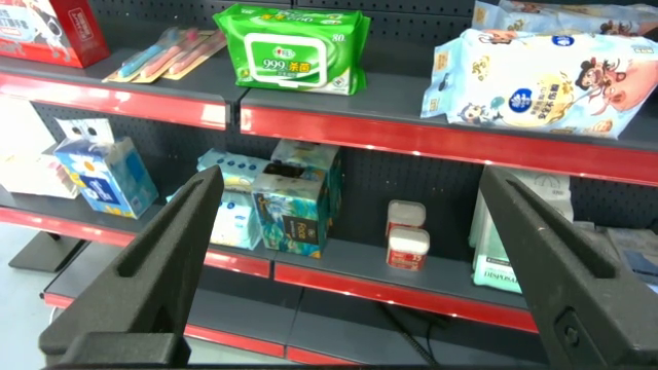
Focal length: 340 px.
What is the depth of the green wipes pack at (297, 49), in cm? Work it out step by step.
Physical size: about 18.4 cm
Endpoints: (229, 45), (361, 53)
Size in the image = sqrt((361 - 229)^2 + (53 - 45)^2) = 132 px
Distance = focal length * physical size / size in the image = 340 * 18.4 / 132 = 47.4 cm
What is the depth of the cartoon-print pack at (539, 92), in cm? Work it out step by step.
Physical size: about 10.7 cm
Endpoints: (537, 129), (543, 35)
Size in the image = sqrt((543 - 537)^2 + (129 - 35)^2) = 94 px
Distance = focal length * physical size / size in the image = 340 * 10.7 / 94 = 38.7 cm
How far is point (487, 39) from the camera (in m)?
0.382
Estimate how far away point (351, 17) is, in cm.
44.6
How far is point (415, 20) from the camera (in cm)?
61.2
